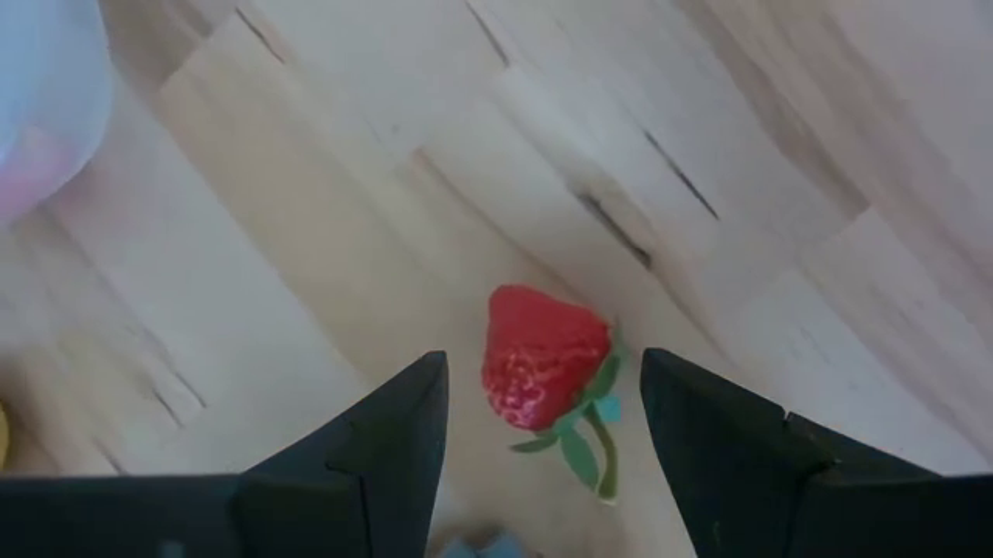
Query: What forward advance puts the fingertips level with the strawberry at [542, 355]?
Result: ~5 mm
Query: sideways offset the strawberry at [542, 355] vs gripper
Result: left 1 mm
